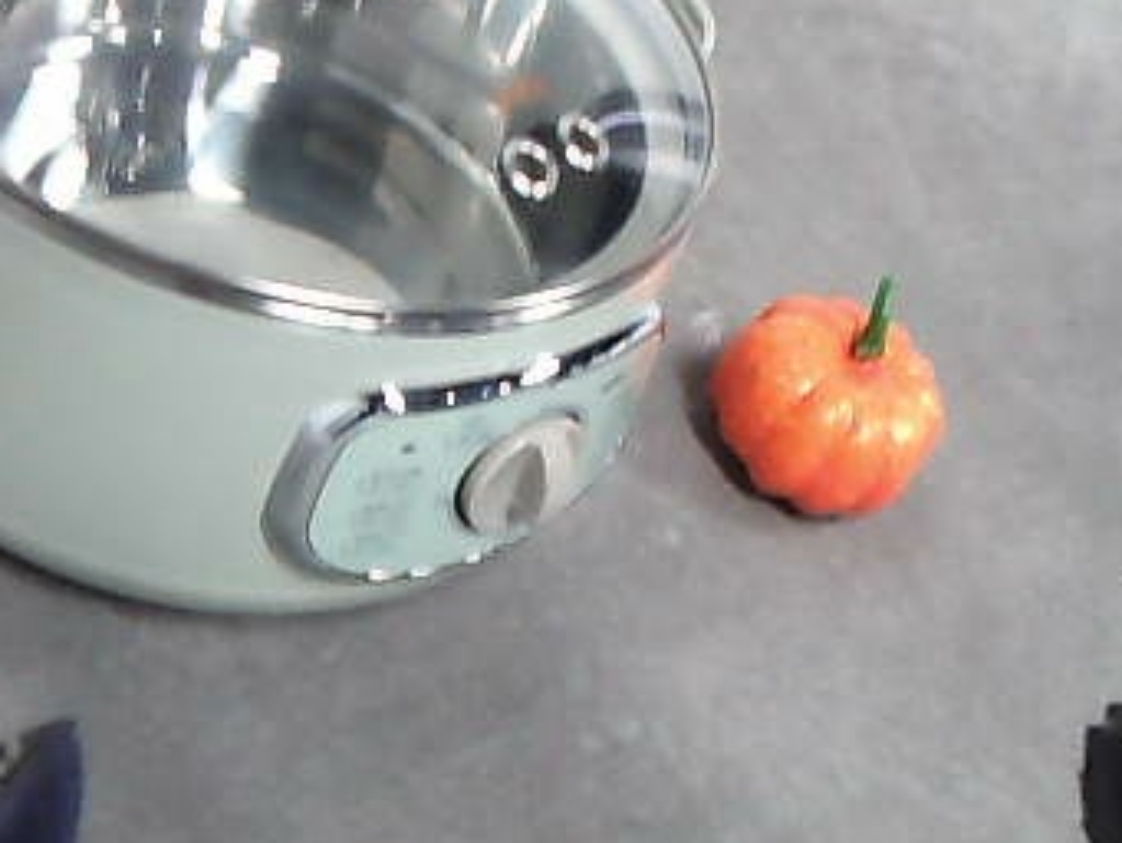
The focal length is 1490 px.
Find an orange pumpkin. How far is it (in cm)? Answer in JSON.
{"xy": [824, 393], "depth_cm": 52.3}
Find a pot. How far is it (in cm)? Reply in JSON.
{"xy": [231, 209], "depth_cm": 53.2}
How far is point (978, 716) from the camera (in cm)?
51.6
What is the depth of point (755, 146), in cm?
69.2
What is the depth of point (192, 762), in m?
0.410
